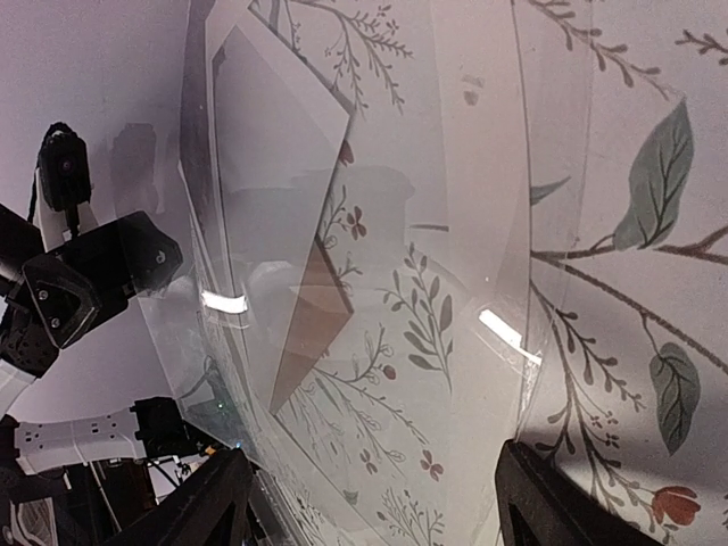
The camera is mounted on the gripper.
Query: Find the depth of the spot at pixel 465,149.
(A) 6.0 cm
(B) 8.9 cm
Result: (B) 8.9 cm
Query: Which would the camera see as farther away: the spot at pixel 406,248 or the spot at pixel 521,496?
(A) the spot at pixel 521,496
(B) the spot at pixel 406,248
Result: (B) the spot at pixel 406,248
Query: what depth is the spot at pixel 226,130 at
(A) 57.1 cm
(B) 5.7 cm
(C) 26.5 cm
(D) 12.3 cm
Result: (C) 26.5 cm
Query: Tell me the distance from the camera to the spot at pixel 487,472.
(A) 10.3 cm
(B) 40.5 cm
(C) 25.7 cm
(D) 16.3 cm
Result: (A) 10.3 cm
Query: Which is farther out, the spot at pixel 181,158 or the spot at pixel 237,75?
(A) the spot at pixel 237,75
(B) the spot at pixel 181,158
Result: (B) the spot at pixel 181,158
